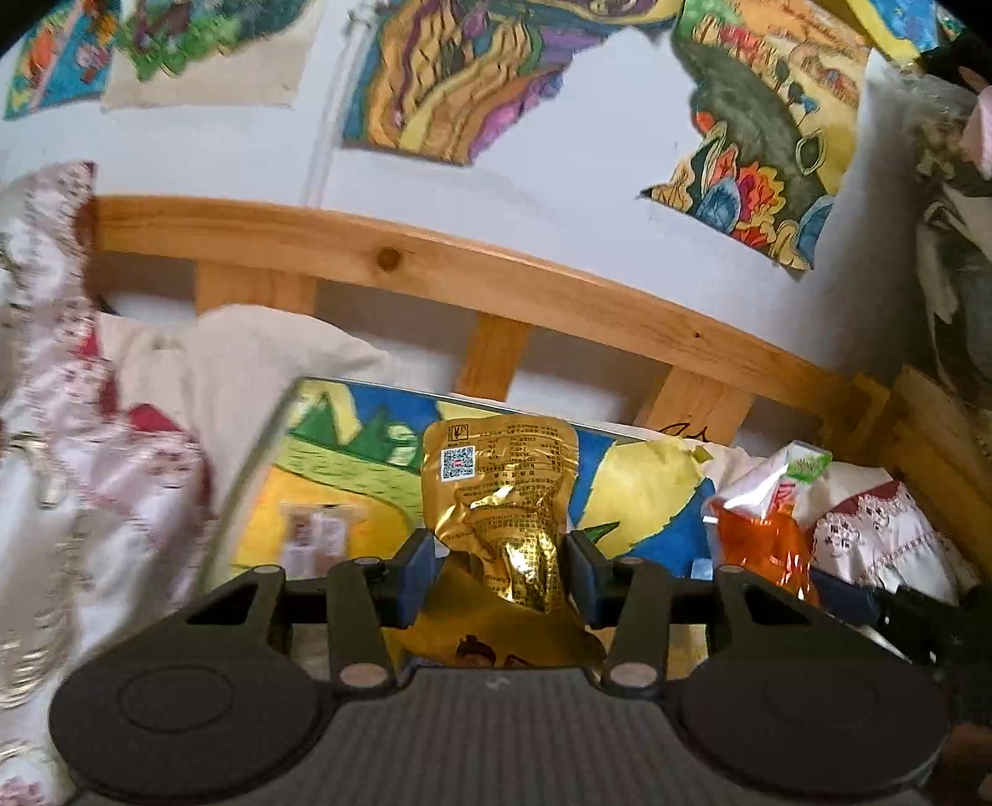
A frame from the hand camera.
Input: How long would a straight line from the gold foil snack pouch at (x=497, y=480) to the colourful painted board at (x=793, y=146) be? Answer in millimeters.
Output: It comes to 504 millimeters.
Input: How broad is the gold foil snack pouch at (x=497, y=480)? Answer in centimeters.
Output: That'd be about 5.0 centimeters.
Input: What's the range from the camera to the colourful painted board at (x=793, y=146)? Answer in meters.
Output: It's about 0.356 meters away.
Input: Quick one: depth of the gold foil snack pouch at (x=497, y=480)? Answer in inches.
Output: About 6.3 inches from the camera.
